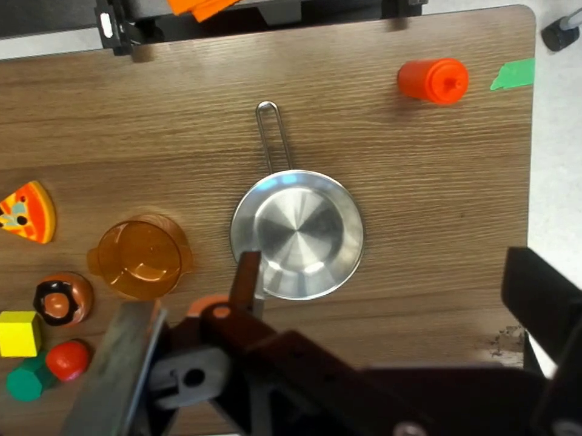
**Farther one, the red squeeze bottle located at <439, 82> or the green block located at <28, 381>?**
The green block.

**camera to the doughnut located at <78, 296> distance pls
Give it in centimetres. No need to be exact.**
47 cm.

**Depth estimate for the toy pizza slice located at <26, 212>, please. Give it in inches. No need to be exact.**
18 in.

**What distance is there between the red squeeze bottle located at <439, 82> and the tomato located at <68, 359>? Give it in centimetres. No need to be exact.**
46 cm.

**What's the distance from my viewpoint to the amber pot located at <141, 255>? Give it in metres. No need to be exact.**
0.47 m.

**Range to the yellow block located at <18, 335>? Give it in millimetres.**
478 mm.

